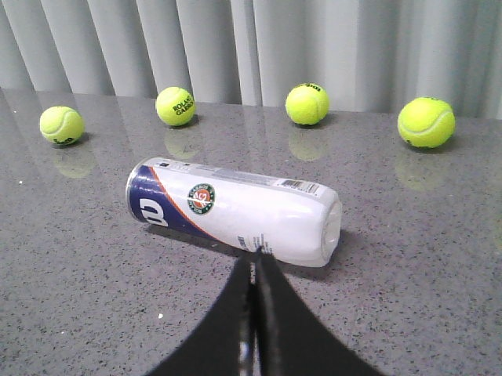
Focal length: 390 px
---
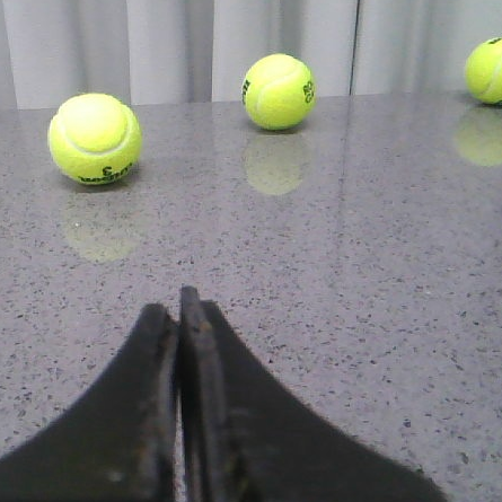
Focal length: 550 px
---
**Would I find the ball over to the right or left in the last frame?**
left

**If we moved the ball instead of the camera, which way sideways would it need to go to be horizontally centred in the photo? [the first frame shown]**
left

